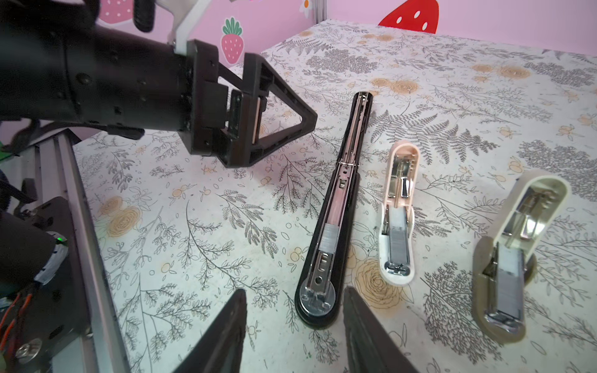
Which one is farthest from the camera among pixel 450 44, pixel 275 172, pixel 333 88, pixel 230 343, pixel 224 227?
pixel 450 44

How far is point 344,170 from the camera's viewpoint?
22.3 cm

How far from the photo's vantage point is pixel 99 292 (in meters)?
0.20

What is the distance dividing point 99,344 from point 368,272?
9.21 inches

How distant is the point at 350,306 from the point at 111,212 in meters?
0.32

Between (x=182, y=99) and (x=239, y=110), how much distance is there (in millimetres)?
45

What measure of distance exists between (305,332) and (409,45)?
1.782ft

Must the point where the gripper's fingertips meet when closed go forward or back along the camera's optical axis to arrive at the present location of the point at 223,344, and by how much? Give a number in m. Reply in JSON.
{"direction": "back", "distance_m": 0.027}

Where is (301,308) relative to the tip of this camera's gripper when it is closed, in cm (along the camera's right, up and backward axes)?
(0.6, -4.4, -7.1)

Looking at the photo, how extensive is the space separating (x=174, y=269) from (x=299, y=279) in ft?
0.42

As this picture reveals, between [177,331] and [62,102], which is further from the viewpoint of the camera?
[177,331]

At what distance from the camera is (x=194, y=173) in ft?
0.95

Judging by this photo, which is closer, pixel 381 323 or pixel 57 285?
pixel 381 323

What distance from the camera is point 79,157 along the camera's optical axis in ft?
1.15

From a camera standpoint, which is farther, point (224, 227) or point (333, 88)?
point (333, 88)

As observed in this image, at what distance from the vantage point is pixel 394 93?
0.35 meters

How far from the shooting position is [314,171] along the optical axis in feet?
0.87

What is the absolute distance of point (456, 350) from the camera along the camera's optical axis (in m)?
0.14

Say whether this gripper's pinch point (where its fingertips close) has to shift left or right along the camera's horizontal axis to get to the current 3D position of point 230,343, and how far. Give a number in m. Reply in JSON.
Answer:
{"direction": "left", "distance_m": 0.022}

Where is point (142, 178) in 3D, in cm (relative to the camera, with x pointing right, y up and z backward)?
(-21.7, 0.2, -29.8)

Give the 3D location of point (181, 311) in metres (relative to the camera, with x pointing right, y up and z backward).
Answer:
(-0.099, -0.107, -0.183)

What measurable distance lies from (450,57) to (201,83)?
0.48 metres

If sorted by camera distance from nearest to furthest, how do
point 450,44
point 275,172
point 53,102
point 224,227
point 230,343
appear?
point 230,343 < point 53,102 < point 224,227 < point 275,172 < point 450,44

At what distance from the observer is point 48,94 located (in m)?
0.11

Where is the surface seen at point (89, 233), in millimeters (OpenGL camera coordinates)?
(-244, -59, -249)

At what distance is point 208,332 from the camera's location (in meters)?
0.07

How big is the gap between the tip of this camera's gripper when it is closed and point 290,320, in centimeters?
9.1
